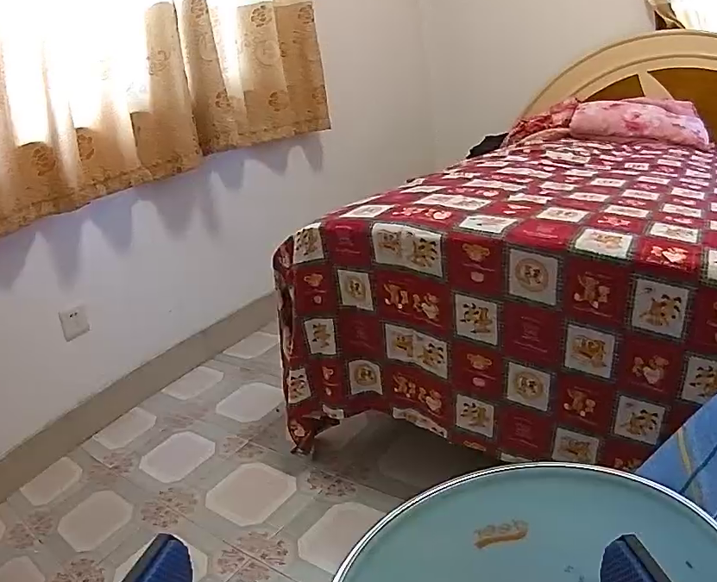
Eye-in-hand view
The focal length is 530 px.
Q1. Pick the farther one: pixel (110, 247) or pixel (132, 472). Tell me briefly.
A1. Farther: pixel (110, 247)

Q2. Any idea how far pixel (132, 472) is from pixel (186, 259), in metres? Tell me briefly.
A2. Just about 0.75m.

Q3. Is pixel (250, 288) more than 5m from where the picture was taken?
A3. nope

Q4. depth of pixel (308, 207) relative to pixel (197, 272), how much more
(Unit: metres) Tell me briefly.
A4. The gap is 0.42m.

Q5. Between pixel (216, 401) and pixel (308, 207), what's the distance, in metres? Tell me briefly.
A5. It's about 0.96m.

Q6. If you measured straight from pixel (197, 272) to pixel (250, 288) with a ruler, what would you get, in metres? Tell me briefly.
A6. My estimate is 0.26m.

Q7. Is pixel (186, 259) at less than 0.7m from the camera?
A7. nope

